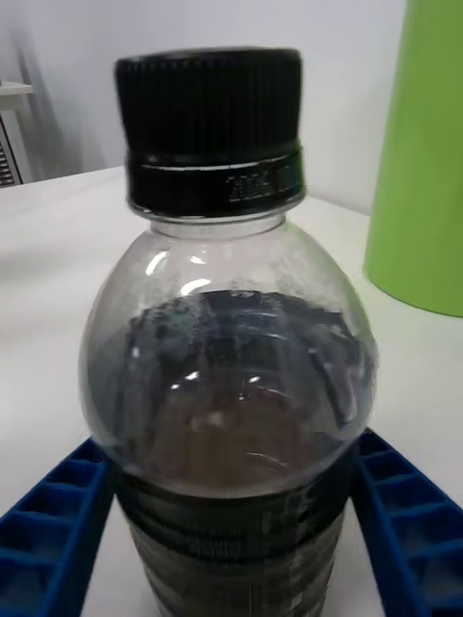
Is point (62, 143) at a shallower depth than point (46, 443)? No.
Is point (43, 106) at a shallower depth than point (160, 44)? No.
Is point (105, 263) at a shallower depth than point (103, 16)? Yes.
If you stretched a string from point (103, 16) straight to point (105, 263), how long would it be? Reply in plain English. The 3D distance between point (103, 16) and point (105, 263) comes to 823 mm.
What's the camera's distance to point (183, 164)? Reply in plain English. In camera coordinates, point (183, 164) has a depth of 72 mm.
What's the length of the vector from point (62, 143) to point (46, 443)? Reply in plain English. A string stretched from point (62, 143) to point (46, 443) would measure 1641 mm.
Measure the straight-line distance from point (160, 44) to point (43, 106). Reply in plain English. Taking depth into account, point (160, 44) and point (43, 106) are 1073 mm apart.
